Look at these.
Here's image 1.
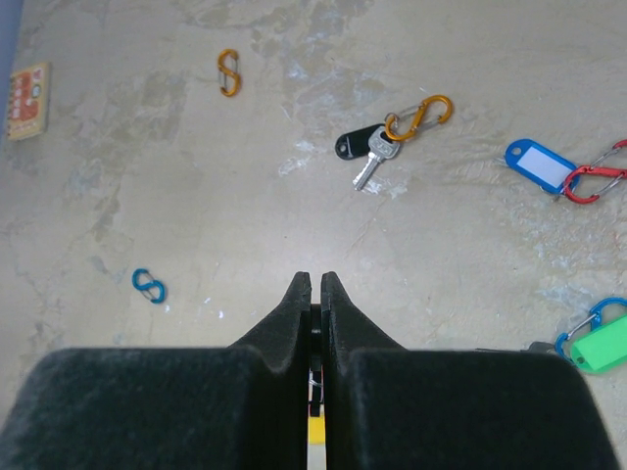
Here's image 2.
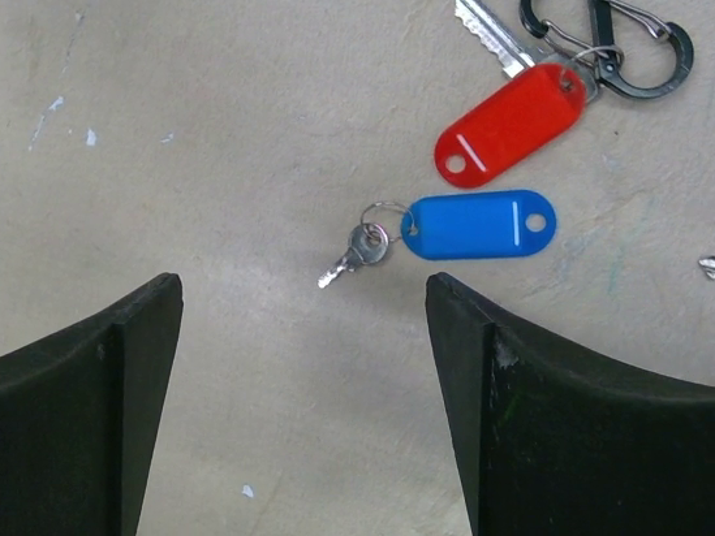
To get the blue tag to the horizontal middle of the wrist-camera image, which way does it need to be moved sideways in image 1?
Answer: Left.
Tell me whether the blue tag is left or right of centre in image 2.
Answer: Right.
